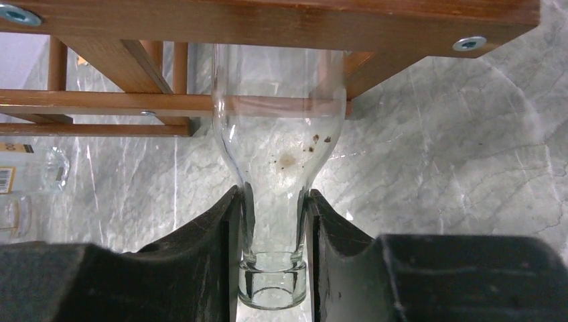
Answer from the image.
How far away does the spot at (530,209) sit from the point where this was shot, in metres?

0.128 metres.

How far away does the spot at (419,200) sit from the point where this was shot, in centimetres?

15.5 centimetres.

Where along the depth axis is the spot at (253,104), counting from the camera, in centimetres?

10.2 centimetres.

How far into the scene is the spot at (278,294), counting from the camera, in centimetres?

11.8 centimetres.

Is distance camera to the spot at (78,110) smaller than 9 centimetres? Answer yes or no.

No.

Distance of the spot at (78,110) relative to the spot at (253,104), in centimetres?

11.4 centimetres.

